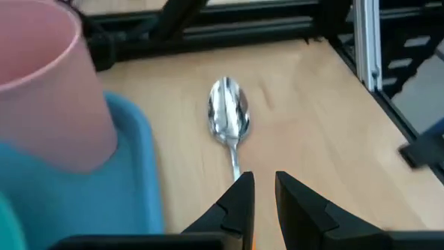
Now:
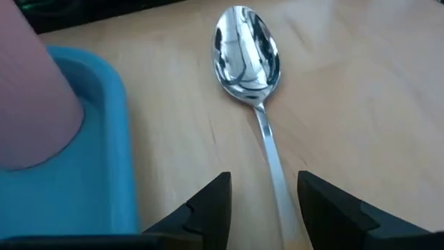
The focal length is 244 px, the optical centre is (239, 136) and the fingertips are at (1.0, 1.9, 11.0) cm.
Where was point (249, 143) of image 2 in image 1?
[225, 173]
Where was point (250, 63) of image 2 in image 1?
[231, 120]
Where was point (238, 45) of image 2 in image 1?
[224, 106]
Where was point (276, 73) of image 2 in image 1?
[246, 127]
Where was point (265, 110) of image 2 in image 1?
[236, 150]
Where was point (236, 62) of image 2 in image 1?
[221, 117]
